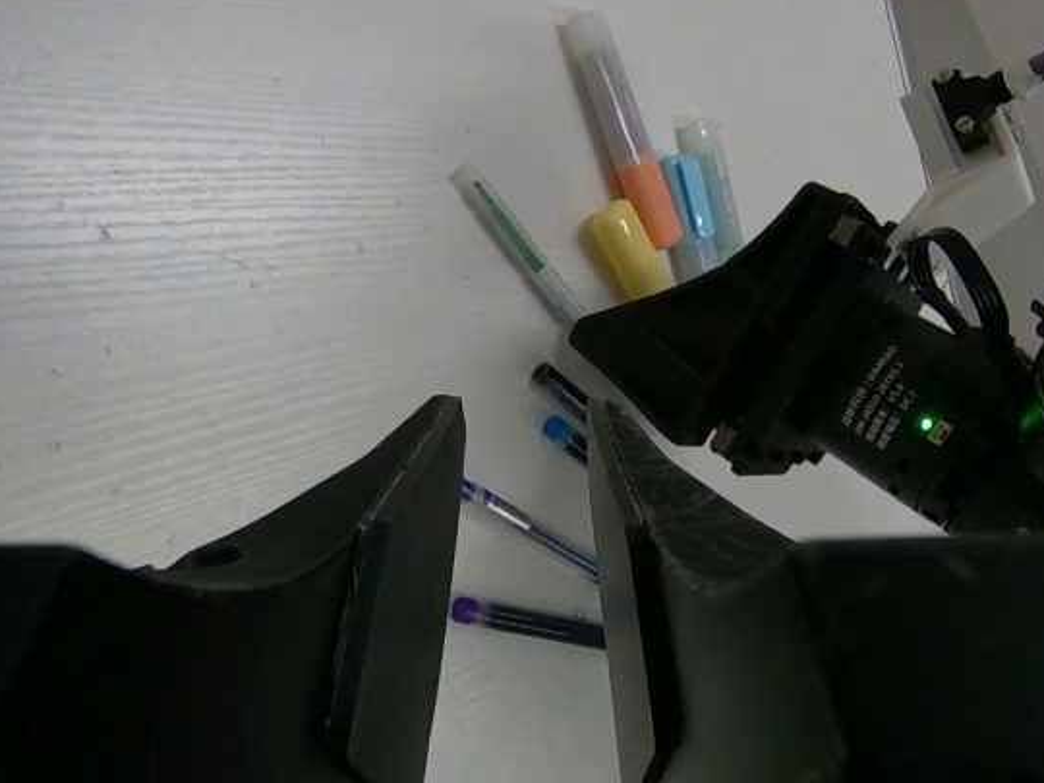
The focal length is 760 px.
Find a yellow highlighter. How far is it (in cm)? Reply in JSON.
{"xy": [627, 252], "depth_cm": 34.1}
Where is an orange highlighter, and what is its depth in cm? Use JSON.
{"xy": [592, 53], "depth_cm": 35.4}
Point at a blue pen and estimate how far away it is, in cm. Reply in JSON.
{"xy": [695, 256], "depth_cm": 38.0}
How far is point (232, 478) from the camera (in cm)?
23.0
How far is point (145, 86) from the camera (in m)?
0.23
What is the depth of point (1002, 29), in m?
0.65
